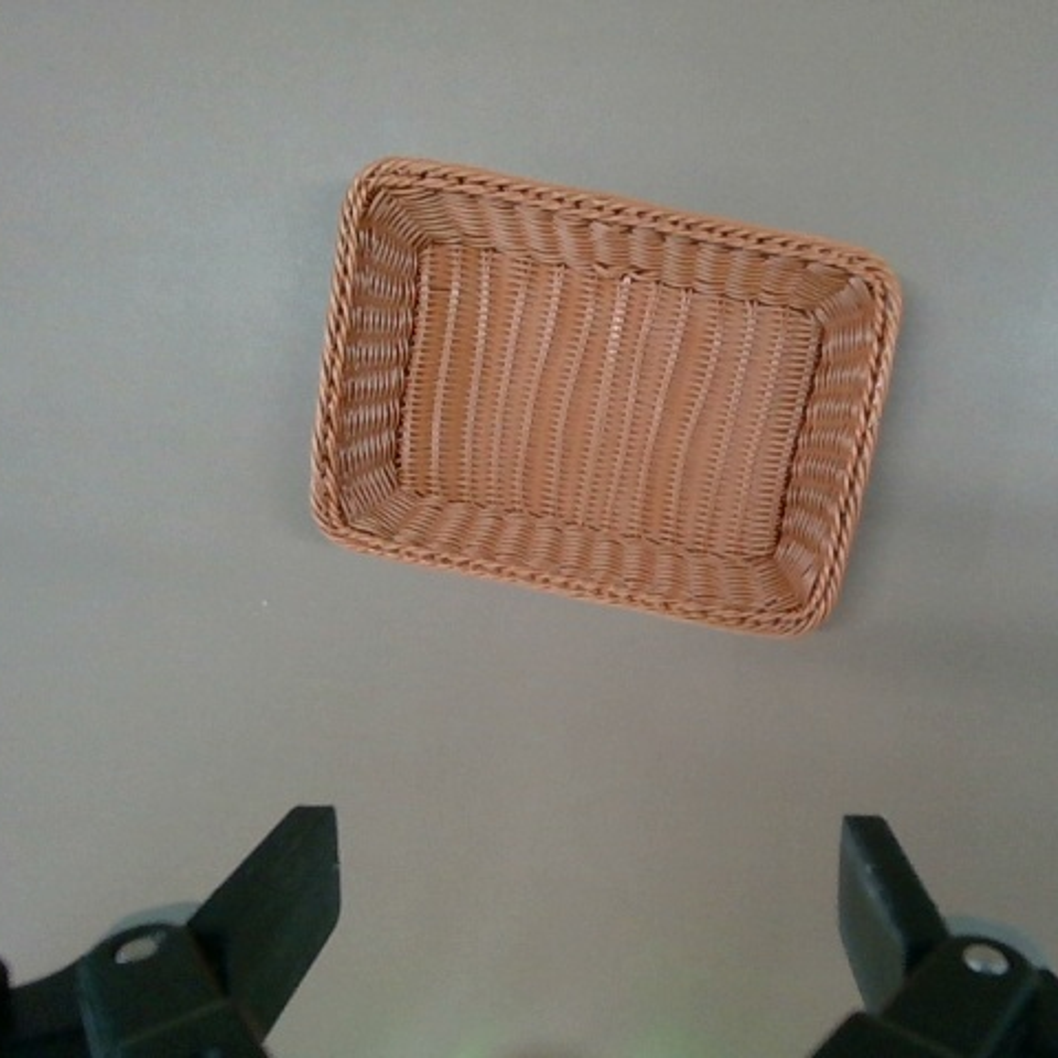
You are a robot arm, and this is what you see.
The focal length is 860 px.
**Question:** Tell me the distance from the camera to the brown basket.
**Answer:** About 584 mm.

**Question:** What's the span of the brown basket along its longest direction?
**Answer:** About 343 mm.

**Question:** Confirm or deny: the brown basket is wider than 200 mm. True or false?
**Answer:** True.

